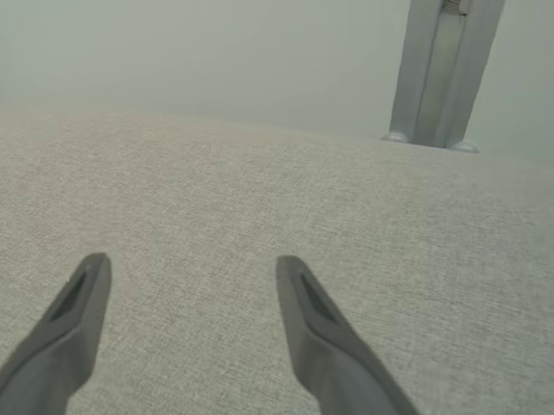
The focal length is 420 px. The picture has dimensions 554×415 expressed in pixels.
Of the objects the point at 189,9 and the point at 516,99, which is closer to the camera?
the point at 516,99

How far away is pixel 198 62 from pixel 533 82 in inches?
18.09

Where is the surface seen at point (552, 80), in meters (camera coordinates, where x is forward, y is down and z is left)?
(0.576, -0.148, -0.317)

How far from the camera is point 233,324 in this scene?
0.196m

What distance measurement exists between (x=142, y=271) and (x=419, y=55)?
51.8 centimetres

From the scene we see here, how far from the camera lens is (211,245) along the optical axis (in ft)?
0.792

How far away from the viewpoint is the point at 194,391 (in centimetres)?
16.8

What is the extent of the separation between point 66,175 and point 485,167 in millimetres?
310

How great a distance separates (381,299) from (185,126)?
26.5 cm

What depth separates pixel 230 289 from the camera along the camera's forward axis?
21.4 centimetres

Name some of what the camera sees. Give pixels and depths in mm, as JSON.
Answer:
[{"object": "cushion", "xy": [397, 310], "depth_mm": 207}]

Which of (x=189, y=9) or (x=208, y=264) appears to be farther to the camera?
(x=189, y=9)

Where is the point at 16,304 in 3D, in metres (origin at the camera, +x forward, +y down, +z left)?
(0.200, 0.053, 0.141)

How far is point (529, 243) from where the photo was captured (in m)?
0.254

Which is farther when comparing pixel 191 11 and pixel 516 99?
pixel 191 11

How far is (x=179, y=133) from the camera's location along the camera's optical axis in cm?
38.3

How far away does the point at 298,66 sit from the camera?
2.171 feet

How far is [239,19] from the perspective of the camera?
64.7 cm
